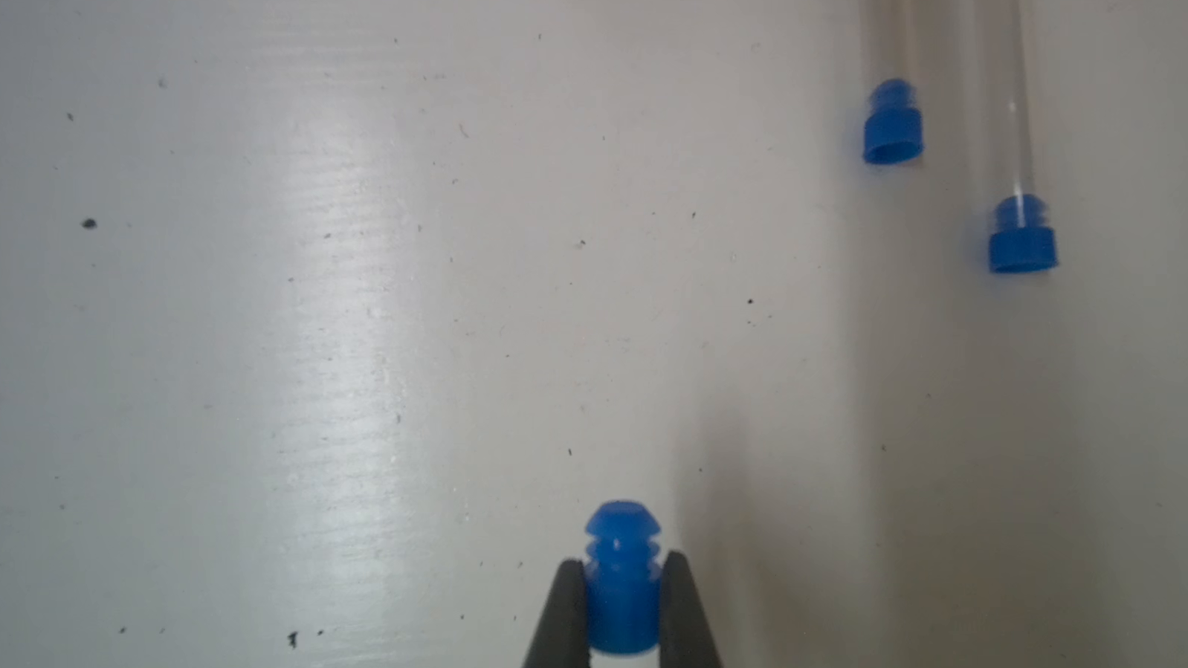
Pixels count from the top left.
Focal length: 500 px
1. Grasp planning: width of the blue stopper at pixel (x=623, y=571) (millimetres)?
Best guess: 13mm.
